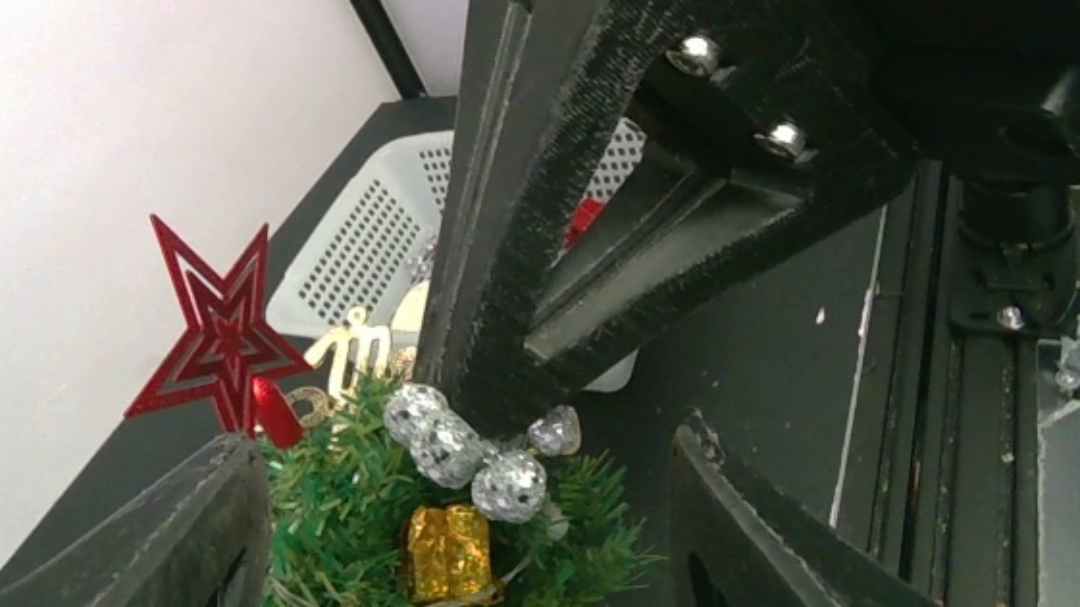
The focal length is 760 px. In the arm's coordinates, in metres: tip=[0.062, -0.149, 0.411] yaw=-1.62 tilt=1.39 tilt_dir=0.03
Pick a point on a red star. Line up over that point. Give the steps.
Red star: pixel (226, 359)
Where the gripper would land: (502, 516)
Gap right in the picture ~ -0.110 m
Gap up in the picture ~ 0.107 m
Picture right, in the arm's axes = (cos(yaw), sin(yaw)) = (cos(-1.62), sin(-1.62)) = (-0.049, -0.999)
Picture up, in the arm's axes = (-sin(yaw), cos(yaw)) = (0.999, -0.049)
Move = gap right * picture right + gap up * picture up = -0.110 * (-0.049, -0.999) + 0.107 * (0.999, -0.049) = (0.112, 0.105) m
New position = tip + move = (0.062, -0.149) + (0.112, 0.105) = (0.174, -0.044) m
Distance to move = sqrt(0.112**2 + 0.105**2) = 0.154 m
Lined up to begin with (within 0.02 m)? 0.154 >= 0.02, so no
